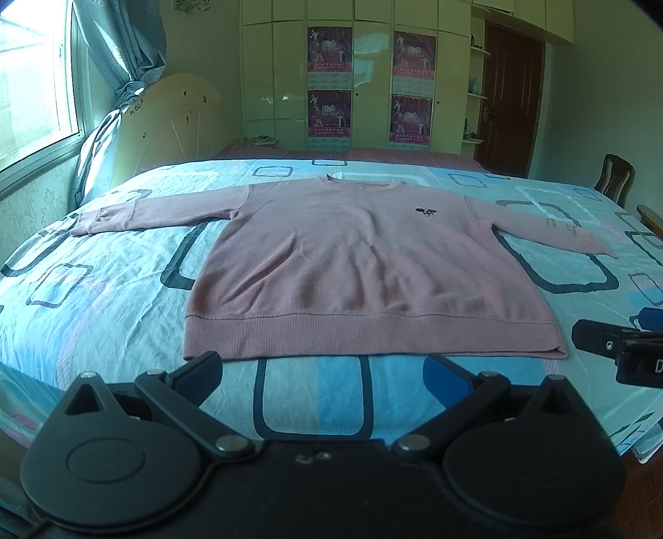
<question>From this vantage point, how far off is the spot at (98, 224), in mm? No need to be exact.</question>
<answer>About 523 mm.</answer>
<question>Distance of the spot at (376, 121) from the lens, in mm? No need to be exact.</question>
<answer>About 2467 mm.</answer>
<question>What is the distance between the camera and the spot at (277, 32), in mm? No need to be exact.</question>
<answer>About 1994 mm.</answer>
<question>Can you estimate how far the spot at (567, 305) is from the spot at (98, 224), in mm? No need to be exact.</question>
<answer>About 876 mm.</answer>
<question>i need the depth for the spot at (537, 326)
Use mm. No need to be exact.</question>
<answer>About 327 mm.</answer>
<question>In this picture, how far from the camera is the spot at (539, 76), in mm? No need to be exact.</question>
<answer>About 2300 mm.</answer>
<question>How far away from the viewer does the spot at (317, 244) sit, in mm? No need to be exact.</question>
<answer>About 472 mm.</answer>
<question>Tell me the distance between the camera and the spot at (567, 305). Use mm. No need to be exact.</question>
<answer>About 368 mm.</answer>
